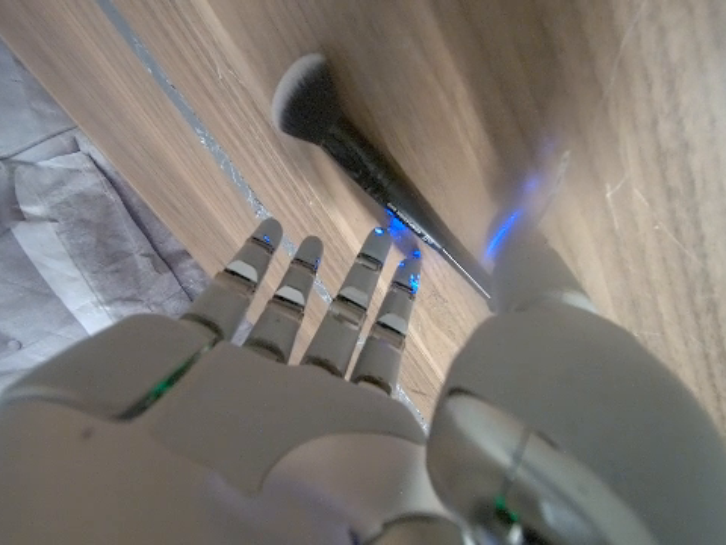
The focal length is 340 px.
depth diff the spot at pixel (515, 203) - the spot at pixel (513, 117)	2.1 cm
the makeup brush located at (344, 137) depth from viewpoint	16.0 cm
the spot at pixel (203, 71) camera depth	20.0 cm
3D distance between the makeup brush located at (344, 137) and the spot at pixel (471, 28)	6.5 cm
the spot at pixel (518, 152) depth (from camera)	13.1 cm
greater camera distance (the spot at pixel (719, 209), the spot at pixel (328, 115))	the spot at pixel (328, 115)
real distance the spot at pixel (328, 115) to the spot at pixel (203, 71)	10.2 cm
sensor-to-spot at pixel (471, 28) distance	11.4 cm
